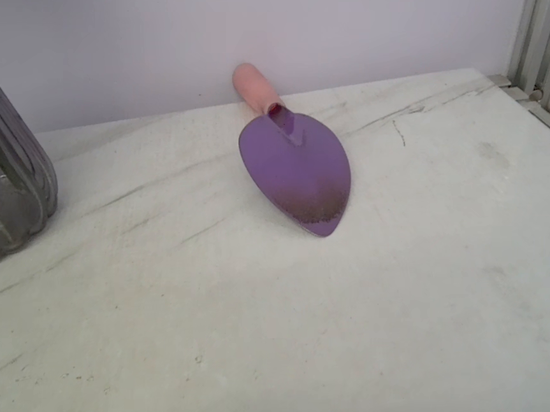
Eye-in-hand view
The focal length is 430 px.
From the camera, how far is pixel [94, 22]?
roughly 37.0 cm

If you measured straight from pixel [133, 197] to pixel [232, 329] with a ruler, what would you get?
roughly 13.4 cm

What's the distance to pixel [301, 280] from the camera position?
roughly 22.6 cm

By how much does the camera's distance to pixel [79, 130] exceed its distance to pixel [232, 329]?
roughly 17.8 cm

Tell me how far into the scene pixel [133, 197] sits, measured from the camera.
roughly 29.7 cm

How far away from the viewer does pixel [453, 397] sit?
roughly 16.8 cm

